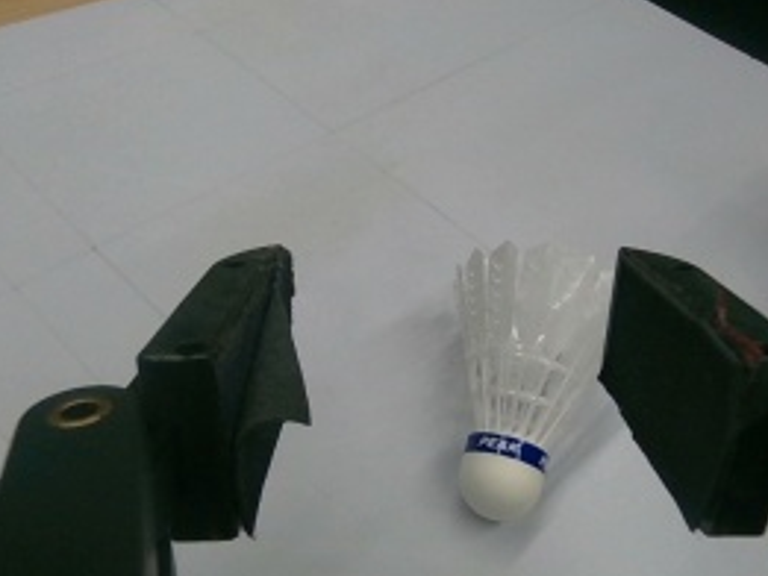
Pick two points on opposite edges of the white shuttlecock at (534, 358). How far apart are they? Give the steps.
Real size ≈ 7.5 cm
Edges: (534, 251), (534, 504)
Size in the image = 504 − 251 = 253 px
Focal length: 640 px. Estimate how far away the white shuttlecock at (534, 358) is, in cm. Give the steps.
Distance from the camera = focal length × real size / size in the image = 640 × 7.5 / 253 = 19.0 cm
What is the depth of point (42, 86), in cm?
28.4
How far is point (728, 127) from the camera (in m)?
0.363
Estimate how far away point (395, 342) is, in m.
0.235
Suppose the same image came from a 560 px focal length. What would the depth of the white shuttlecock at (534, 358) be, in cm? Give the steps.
Distance from the camera = focal length × real size / size in the image = 560 × 7.5 / 253 = 16.6 cm
